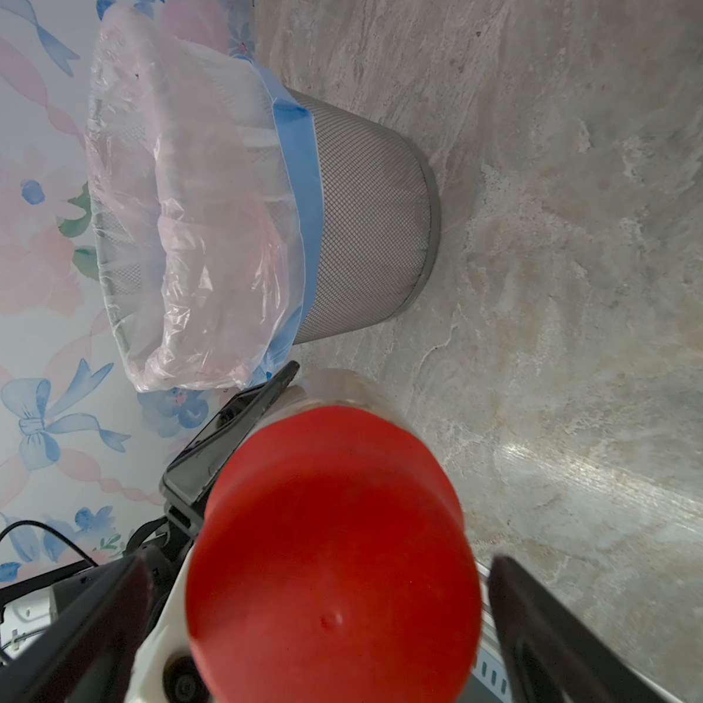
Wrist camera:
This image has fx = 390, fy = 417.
**How far are the fingers' ends from the red lid (cm)? Leave out the unit.**
1.7

